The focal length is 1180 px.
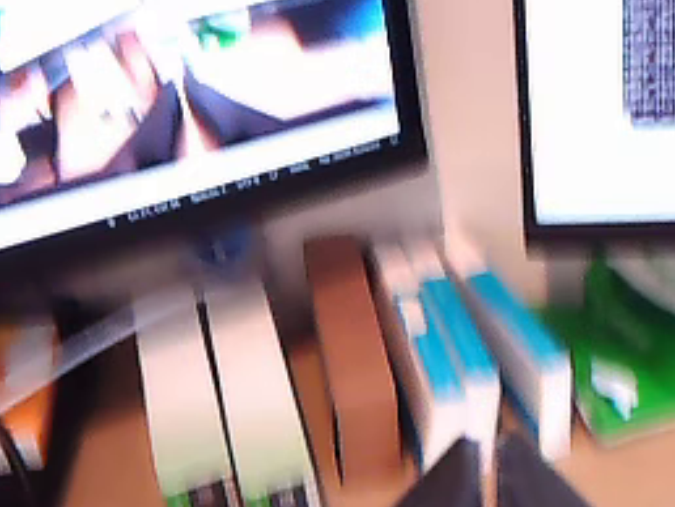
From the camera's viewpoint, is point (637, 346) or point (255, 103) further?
point (637, 346)

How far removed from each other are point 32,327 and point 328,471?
7.09 inches

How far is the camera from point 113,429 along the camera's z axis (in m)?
0.632

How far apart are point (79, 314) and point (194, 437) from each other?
0.153 meters

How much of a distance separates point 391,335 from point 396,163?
0.093m

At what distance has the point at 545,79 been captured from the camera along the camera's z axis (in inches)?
19.06

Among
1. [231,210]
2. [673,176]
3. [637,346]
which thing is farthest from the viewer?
[637,346]

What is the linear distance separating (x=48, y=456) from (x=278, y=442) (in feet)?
0.435

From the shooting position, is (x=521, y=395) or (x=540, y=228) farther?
(x=521, y=395)

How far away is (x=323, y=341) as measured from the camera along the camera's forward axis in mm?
583

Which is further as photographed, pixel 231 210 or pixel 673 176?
pixel 231 210

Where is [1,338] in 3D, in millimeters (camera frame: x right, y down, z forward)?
(-173, 44, 640)

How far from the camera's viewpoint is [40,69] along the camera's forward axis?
485 mm

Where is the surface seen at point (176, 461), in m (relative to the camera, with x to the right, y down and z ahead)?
(-0.069, 0.090, 0.527)

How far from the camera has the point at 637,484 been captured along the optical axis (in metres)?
0.541

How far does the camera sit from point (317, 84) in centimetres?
53.6

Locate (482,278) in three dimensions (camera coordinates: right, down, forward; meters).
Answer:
(0.076, 0.013, 0.614)

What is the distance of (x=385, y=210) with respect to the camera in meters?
0.649

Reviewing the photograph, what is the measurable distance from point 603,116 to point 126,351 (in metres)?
0.327

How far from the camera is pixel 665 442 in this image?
0.563 meters

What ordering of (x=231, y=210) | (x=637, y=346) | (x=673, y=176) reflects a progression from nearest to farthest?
(x=673, y=176) → (x=231, y=210) → (x=637, y=346)

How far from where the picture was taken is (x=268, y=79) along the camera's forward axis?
52.6 cm

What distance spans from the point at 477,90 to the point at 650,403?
0.181 meters
